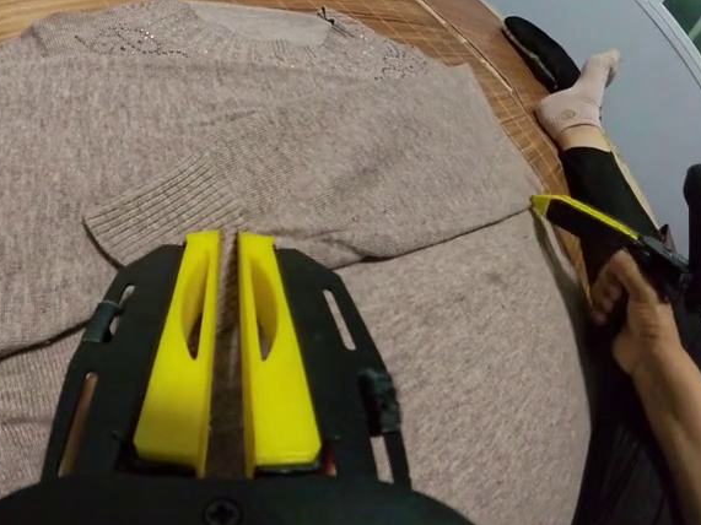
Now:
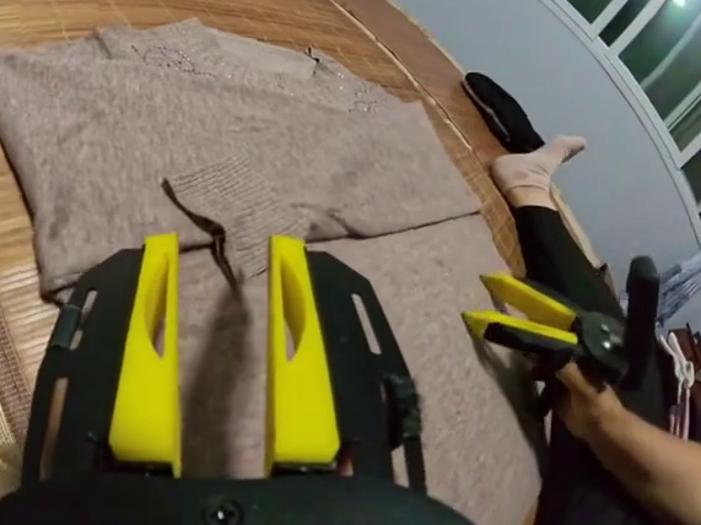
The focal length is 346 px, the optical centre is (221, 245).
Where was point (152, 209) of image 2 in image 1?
[64, 263]
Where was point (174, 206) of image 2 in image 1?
[97, 255]
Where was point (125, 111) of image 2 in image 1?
[48, 122]
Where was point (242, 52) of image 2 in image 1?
[229, 18]
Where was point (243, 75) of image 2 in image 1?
[226, 47]
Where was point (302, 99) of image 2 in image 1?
[308, 70]
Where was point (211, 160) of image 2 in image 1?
[161, 173]
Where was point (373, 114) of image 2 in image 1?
[406, 82]
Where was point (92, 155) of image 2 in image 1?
out of view
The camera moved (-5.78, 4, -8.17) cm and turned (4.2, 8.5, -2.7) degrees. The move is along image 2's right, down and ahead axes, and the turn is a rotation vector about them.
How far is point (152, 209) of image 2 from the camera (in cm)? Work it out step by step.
Match in image 1: (64, 263)
Lens distortion: too large to triangulate
Estimated depth ≈ 23.4 cm
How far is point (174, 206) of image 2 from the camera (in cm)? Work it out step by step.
Match in image 1: (97, 255)
Lens distortion: small
Corrected for the turn = (97, 255) rotated by (-4.2, -8.5, 2.7) degrees = (34, 275)
Disparity in x = 34 − 174 = -140 px
Pixels from centre = 34 − 221 = -187 px
Depth = (focal length × move right − pixels from centre × move ahead) / disparity = (346 × (-5.78) − (-187) × (-8.17)) / (-140) = (-1999.88 − 1527.79) / (-140) = -3527.67 / (-140) = 25.2 cm
